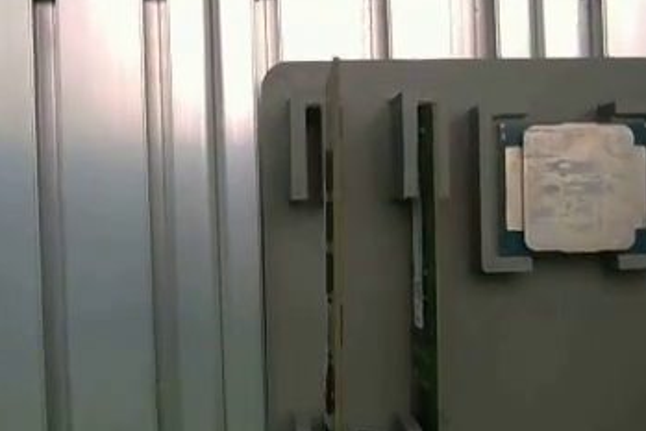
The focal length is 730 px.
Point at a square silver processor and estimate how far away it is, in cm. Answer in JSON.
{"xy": [582, 169], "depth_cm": 24.3}
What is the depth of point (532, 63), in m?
0.26
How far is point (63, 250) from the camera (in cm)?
26.2
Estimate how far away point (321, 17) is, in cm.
26.4
